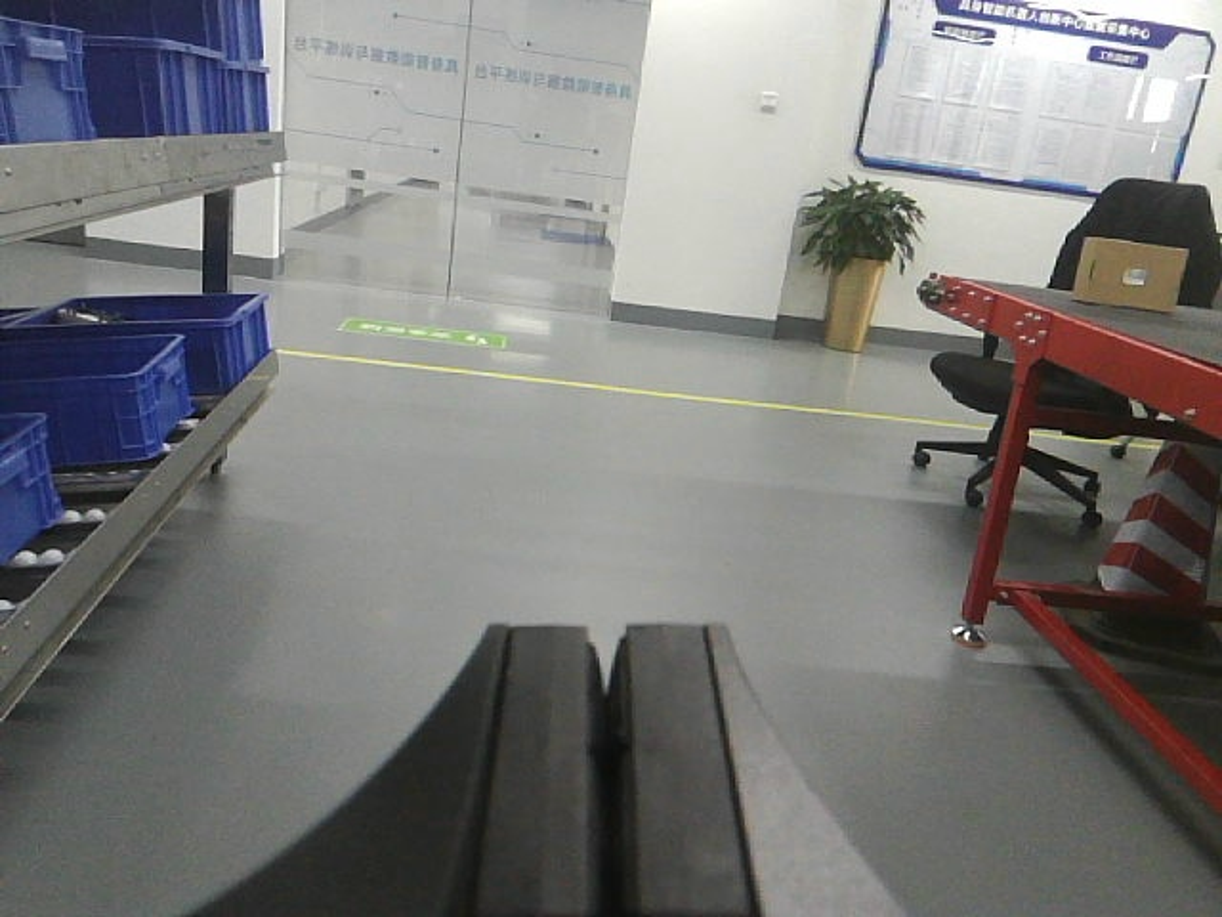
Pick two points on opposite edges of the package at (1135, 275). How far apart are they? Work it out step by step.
Real span ≈ 23.0 cm
Edges: (1078, 267), (1180, 282)
Span in pixels = √((1180 − 1078)² + (282 − 267)²) = 103 px
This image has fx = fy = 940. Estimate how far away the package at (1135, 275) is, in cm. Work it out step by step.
Depth = focal length × real span ÷ span in pixels = 940 × 23.0 ÷ 103 = 209.9 cm
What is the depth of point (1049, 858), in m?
1.513
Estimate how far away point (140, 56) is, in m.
1.471
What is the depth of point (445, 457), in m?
2.868
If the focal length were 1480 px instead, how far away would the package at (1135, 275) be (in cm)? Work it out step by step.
Depth = focal length × real span ÷ span in pixels = 1480 × 23.0 ÷ 103 = 330.5 cm
